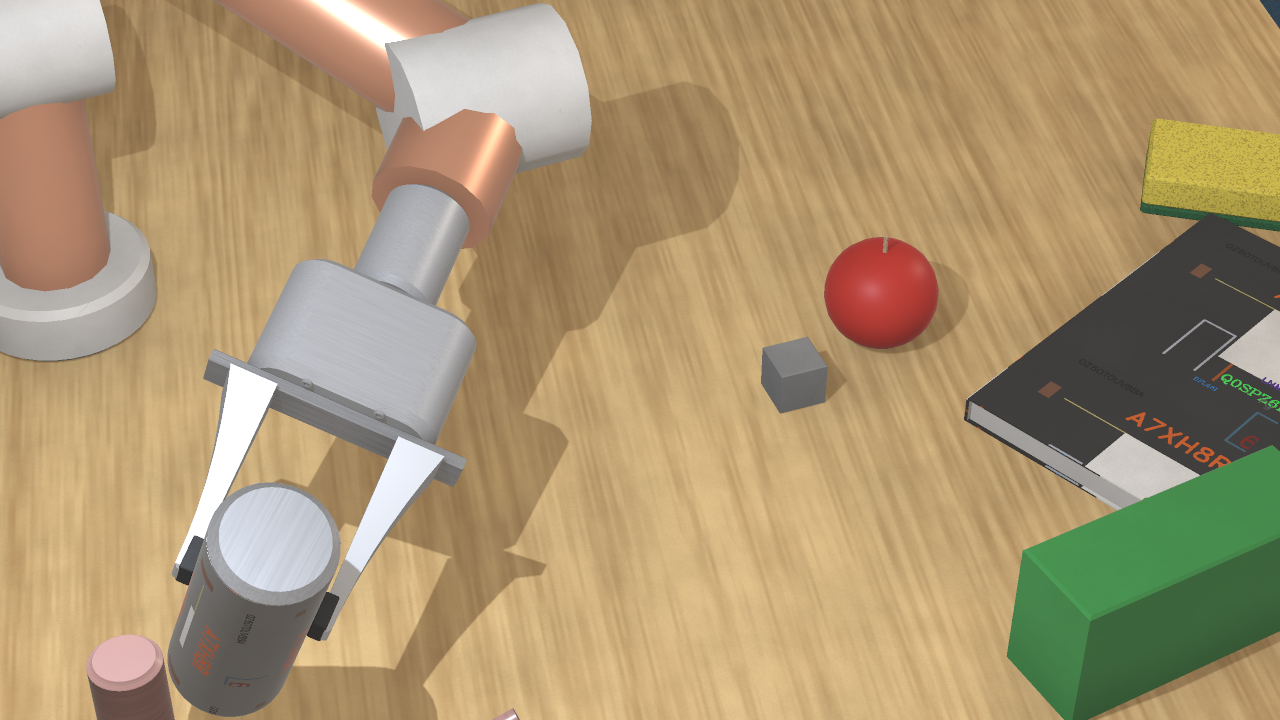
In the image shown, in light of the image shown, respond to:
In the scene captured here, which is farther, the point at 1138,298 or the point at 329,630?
the point at 1138,298

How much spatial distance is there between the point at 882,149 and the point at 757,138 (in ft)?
0.25

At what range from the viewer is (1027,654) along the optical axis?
3.643 feet

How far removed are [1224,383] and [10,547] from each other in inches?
24.73

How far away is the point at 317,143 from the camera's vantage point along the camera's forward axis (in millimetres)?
1446

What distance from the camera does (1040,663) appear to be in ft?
3.62

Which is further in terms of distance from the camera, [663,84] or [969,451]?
[663,84]

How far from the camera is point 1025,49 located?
5.012ft

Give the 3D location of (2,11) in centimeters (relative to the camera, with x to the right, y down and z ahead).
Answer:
(-31.3, -17.1, 117.4)

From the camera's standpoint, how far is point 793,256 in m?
1.36

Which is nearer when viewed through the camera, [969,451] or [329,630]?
[329,630]

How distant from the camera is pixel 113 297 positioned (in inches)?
50.44

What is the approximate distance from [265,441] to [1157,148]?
54.7 cm

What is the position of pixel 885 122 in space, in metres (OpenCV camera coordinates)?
(0.150, -0.145, 1.465)

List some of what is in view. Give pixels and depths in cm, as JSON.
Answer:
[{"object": "can", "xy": [252, 598], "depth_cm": 93.0}, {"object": "book", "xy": [1152, 372], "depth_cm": 126.4}]

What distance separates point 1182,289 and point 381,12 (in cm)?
47.7

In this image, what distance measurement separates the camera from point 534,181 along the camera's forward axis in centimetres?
141.8

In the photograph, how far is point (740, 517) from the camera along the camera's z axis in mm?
1202
